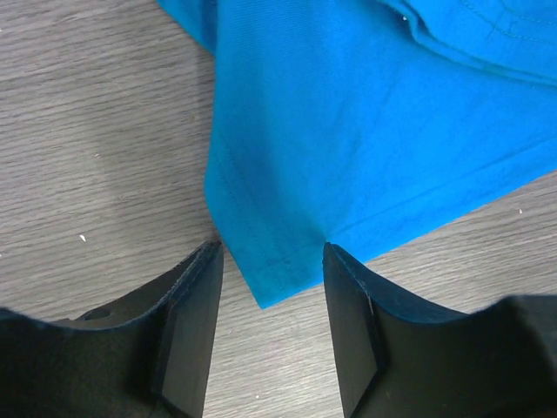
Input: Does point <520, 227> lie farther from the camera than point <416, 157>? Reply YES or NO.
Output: YES
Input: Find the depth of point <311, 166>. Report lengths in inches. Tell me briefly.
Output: Somewhere near 5.6 inches.
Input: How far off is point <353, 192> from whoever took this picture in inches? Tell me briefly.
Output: 5.9 inches, roughly.
